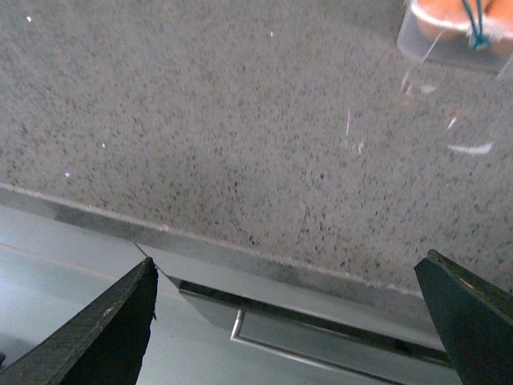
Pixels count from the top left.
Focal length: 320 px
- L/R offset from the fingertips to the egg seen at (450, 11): Right by 12.0 cm.
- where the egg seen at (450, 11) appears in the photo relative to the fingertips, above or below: Above.
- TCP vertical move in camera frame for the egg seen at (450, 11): Up.
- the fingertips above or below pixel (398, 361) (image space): Above.
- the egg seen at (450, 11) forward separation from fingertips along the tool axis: 16.5 cm.
